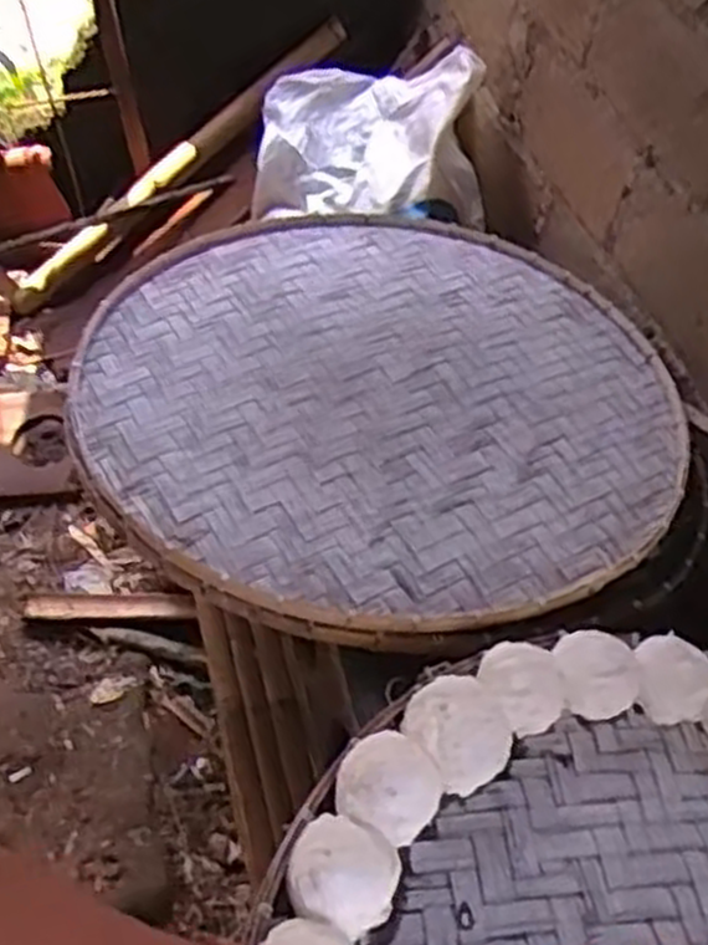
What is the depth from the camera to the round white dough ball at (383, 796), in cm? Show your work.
Opposite edges: (342, 759), (435, 814)
Physical size parallel to the image plane ~ 9.2 cm
Size in the image = sqrt((435 - 342)**2 + (814 - 759)**2) = 108 px
Focal length ~ 990 px
Depth = focal length * physical size / size in the image = 990 * 9.2 / 108 = 84.3 cm
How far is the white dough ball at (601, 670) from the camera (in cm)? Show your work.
Opposite edges: (595, 630), (595, 721)
Physical size parallel to the image plane ~ 8.6 cm
Size in the image = 721 - 630 = 91 px
Depth = focal length * physical size / size in the image = 990 * 8.6 / 91 = 93.6 cm
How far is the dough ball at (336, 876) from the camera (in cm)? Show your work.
Opposite edges: (291, 851), (393, 897)
Physical size parallel to the image plane ~ 9.1 cm
Size in the image = sqrt((393 - 291)**2 + (897 - 851)**2) = 112 px
Depth = focal length * physical size / size in the image = 990 * 9.1 / 112 = 80.4 cm
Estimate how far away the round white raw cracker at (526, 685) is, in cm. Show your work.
Opposite edges: (493, 646), (549, 729)
Physical size parallel to the image plane ~ 9.2 cm
Size in the image = sqrt((549 - 493)**2 + (729 - 646)**2) = 100 px
Depth = focal length * physical size / size in the image = 990 * 9.2 / 100 = 91.1 cm
